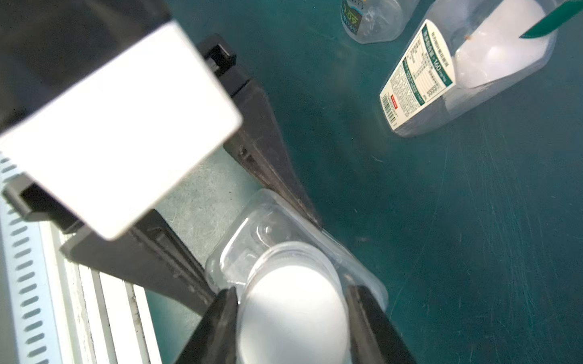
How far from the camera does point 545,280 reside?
26.3 centimetres

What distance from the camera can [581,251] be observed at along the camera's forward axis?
0.869ft

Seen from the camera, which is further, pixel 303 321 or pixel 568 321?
pixel 568 321

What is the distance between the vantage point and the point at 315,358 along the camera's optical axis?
91mm

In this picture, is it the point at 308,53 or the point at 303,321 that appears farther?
the point at 308,53

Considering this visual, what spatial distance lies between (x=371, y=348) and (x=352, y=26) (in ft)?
0.92

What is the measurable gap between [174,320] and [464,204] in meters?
0.30

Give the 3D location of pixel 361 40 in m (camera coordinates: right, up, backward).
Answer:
(0.076, 0.145, -0.283)

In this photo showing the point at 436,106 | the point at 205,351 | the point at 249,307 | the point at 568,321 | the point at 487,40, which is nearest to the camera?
the point at 205,351

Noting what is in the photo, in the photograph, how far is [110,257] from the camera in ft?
0.33

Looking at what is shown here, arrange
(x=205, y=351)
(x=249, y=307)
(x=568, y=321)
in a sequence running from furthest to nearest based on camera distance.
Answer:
(x=568, y=321) > (x=249, y=307) > (x=205, y=351)

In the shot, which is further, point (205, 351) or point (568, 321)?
point (568, 321)

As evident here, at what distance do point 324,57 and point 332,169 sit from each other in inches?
4.58

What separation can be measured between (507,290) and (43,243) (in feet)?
1.49

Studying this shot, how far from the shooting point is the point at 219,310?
8.4 centimetres

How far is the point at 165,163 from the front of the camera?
0.153ft

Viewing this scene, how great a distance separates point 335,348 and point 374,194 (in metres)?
0.20

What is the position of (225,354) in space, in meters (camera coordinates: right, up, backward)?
(-0.019, -0.046, -0.084)

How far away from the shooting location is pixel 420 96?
0.662 feet

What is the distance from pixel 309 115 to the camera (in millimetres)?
282

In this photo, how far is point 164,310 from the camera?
0.889 feet

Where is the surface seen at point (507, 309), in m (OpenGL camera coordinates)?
(0.194, -0.105, -0.262)

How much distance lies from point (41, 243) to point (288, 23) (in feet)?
1.12
